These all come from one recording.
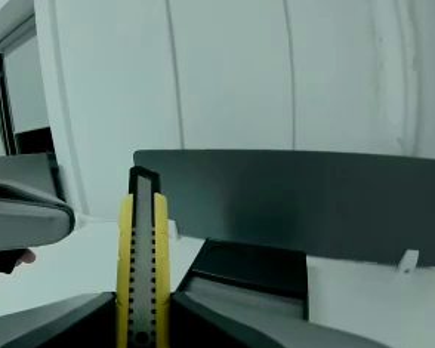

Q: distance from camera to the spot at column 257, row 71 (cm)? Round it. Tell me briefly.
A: I'd estimate 56 centimeters.
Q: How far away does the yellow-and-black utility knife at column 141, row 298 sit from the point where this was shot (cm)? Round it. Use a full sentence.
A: The yellow-and-black utility knife at column 141, row 298 sits about 10 centimeters away.
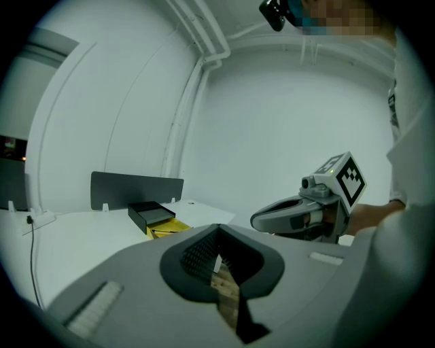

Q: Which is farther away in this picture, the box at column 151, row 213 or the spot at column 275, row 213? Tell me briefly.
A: The farther one is the box at column 151, row 213.
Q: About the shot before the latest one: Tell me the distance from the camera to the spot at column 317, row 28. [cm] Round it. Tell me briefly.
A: 49 centimeters from the camera.
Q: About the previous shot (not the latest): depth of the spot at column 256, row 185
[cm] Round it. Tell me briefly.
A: The depth is 50 centimeters.
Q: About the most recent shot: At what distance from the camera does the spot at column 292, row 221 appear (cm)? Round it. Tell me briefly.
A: I'd estimate 11 centimeters.
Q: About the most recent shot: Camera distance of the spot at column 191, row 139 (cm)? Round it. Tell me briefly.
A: Around 114 centimeters.
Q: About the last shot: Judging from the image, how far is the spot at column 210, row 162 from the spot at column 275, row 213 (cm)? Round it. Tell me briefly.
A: Around 108 centimeters, point to point.
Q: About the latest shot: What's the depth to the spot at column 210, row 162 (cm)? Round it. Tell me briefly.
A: That's 118 centimeters.
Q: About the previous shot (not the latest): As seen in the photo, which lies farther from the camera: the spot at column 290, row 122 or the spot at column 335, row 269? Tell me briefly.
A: The more distant is the spot at column 290, row 122.
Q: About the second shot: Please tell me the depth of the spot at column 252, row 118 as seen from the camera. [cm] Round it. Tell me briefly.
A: About 108 centimeters.
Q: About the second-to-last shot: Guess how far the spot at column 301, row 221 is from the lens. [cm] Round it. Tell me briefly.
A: Roughly 51 centimeters.
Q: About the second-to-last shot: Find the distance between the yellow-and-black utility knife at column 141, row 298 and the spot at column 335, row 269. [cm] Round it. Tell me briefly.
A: It's about 52 centimeters.
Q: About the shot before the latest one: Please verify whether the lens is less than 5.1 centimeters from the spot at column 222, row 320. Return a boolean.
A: false
